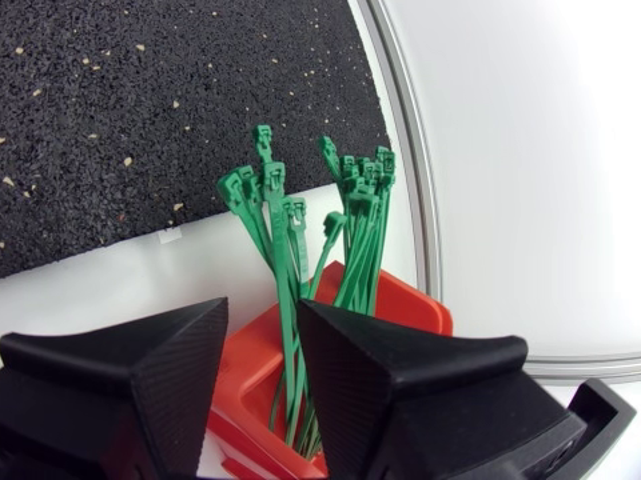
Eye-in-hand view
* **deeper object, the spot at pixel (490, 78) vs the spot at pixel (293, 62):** the spot at pixel (490, 78)
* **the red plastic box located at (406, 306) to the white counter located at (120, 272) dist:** 18 cm
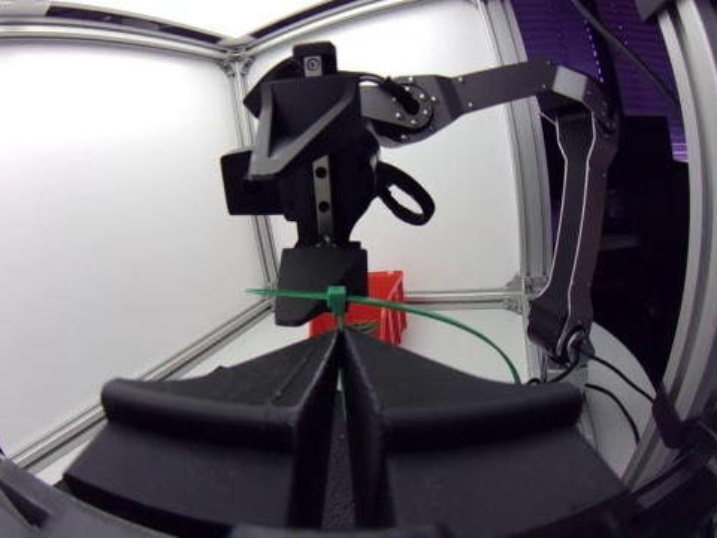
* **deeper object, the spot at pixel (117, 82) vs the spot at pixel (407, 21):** the spot at pixel (407, 21)
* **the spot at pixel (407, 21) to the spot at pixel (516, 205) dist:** 51 cm
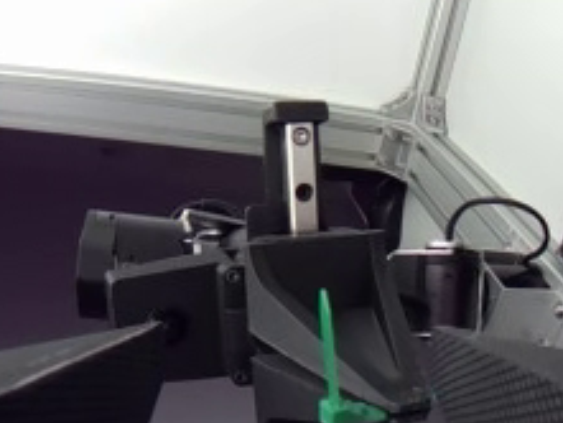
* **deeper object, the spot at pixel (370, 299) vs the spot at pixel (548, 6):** the spot at pixel (548, 6)
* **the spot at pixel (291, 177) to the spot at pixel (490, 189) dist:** 47 cm
